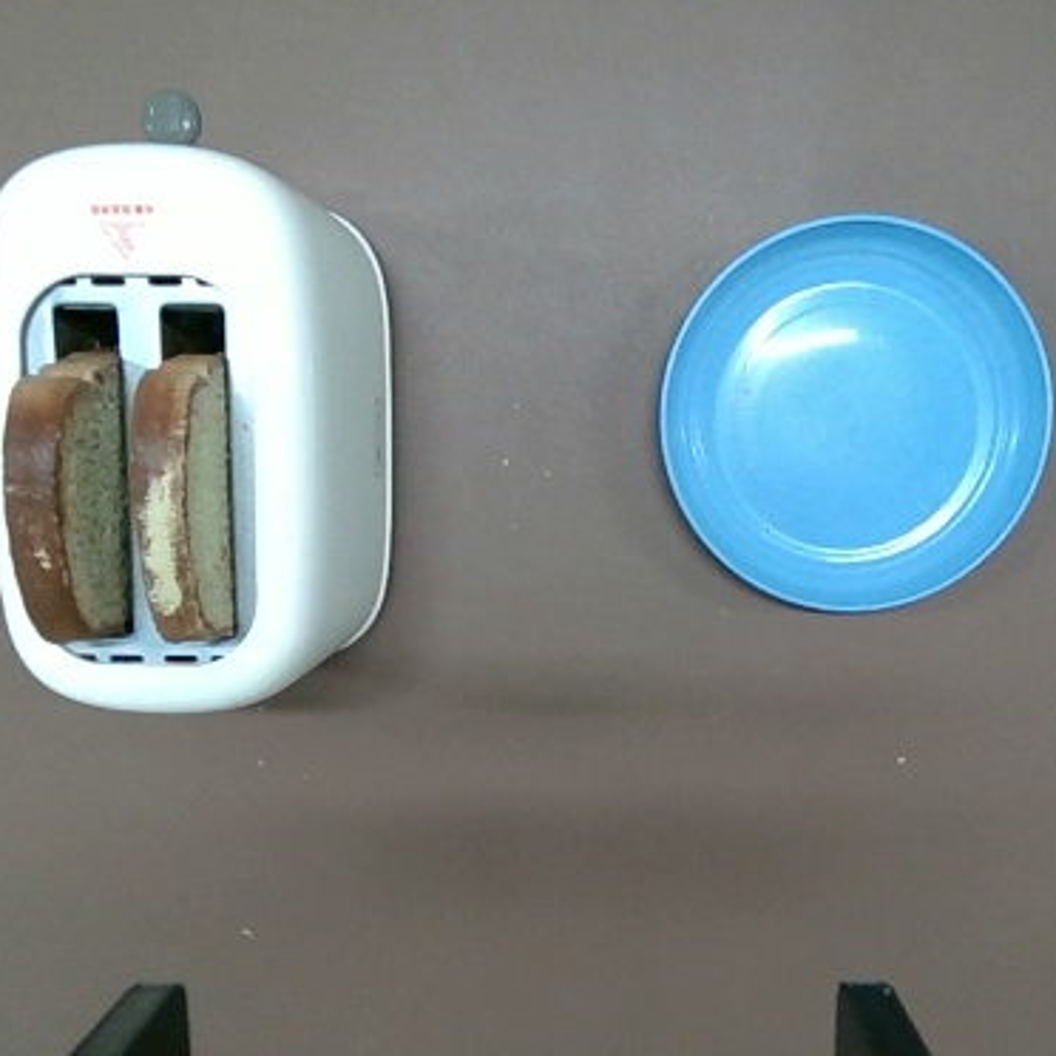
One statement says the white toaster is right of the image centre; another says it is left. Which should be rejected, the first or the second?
The first
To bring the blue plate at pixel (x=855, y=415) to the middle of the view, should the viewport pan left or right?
Right
